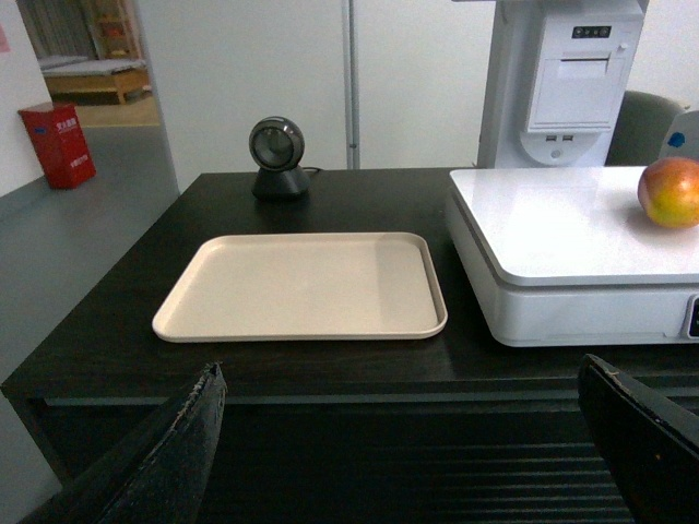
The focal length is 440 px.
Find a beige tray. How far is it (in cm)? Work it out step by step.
Pixel: (300, 286)
Edge pixels: (172, 288), (438, 285)
Span in the image = sqrt((438 - 172)^2 + (288 - 285)^2) = 266 px
Actual span: about 30.0 cm
Depth = focal length * actual span / span in the image = 440 * 30.0 / 266 = 49.6 cm
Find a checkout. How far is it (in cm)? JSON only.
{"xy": [329, 377], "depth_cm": 39.3}
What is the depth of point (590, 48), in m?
0.556
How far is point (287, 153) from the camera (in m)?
0.725
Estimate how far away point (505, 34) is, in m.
0.597
